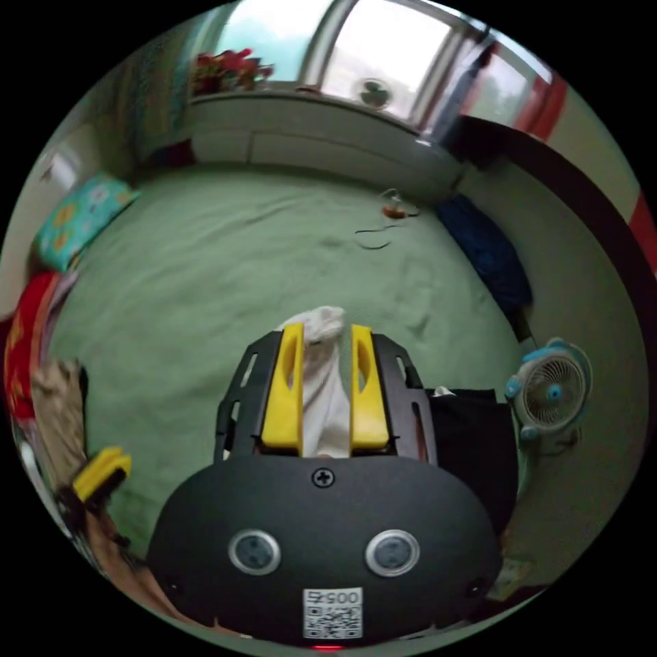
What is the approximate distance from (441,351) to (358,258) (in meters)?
0.357

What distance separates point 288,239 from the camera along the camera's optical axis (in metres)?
0.522

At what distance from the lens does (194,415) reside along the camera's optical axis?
0.262 m

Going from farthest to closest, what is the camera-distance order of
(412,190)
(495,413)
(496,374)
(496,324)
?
(412,190) → (496,324) → (496,374) → (495,413)

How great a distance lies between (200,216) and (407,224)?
0.855 meters

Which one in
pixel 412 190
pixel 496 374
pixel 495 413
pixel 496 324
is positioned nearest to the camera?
pixel 495 413

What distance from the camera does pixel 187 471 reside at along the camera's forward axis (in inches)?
8.46

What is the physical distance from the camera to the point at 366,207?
75.8 centimetres

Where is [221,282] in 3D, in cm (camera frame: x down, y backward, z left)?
(-11.7, -39.2, 25.2)

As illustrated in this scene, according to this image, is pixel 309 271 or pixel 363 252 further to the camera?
pixel 363 252

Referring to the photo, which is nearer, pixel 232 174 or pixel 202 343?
pixel 202 343

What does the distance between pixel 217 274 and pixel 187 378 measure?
25.0 cm

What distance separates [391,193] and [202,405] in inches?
52.12

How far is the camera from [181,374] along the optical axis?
11.15 inches

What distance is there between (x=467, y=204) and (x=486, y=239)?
12.46 inches

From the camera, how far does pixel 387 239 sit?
653 mm

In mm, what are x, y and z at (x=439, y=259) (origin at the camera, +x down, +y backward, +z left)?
(-305, -691, -453)

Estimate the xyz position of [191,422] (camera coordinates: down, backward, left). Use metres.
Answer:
(0.152, -0.255, 0.238)

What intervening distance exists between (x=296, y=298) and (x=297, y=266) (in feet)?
0.349

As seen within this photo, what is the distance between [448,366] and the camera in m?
0.437

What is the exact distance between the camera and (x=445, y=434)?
24.4 centimetres

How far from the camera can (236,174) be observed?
2.280ft

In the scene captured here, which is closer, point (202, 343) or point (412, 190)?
point (202, 343)
